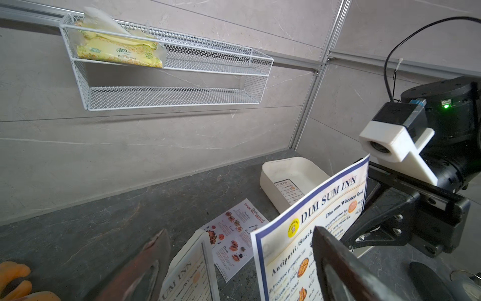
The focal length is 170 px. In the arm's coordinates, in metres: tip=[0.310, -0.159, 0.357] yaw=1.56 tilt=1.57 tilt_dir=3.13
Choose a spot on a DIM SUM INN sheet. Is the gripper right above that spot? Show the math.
DIM SUM INN sheet: at (329, 207)
Going straight down, the gripper lands: below the picture
Offset right in the picture ≈ 0.087 m
Offset up in the picture ≈ 0.053 m
Picture right, in the arm's axes = (cos(yaw), sin(yaw)) = (cos(1.56), sin(1.56)) = (0.011, 1.000)
Picture up, in the arm's axes = (-sin(yaw), cos(yaw)) = (-1.000, 0.011)
Move = offset right * picture right + offset up * picture up = 0.087 * (0.011, 1.000) + 0.053 * (-1.000, 0.011) = (-0.052, 0.088) m
Goal = tip + move = (0.310, -0.159) + (-0.052, 0.088) = (0.258, -0.071) m
Length of the move = sqrt((-0.052)^2 + 0.088^2) = 0.102 m
Lined up (within 0.02 m)? 0.102 >= 0.02, so no
